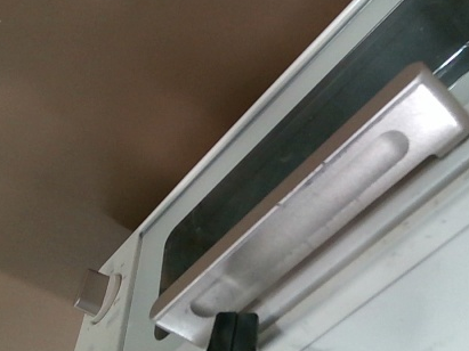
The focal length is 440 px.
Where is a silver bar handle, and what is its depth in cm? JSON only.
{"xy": [329, 196], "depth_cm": 14.2}
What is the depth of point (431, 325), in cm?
16.0
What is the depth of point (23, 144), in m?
0.320
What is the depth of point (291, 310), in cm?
15.3
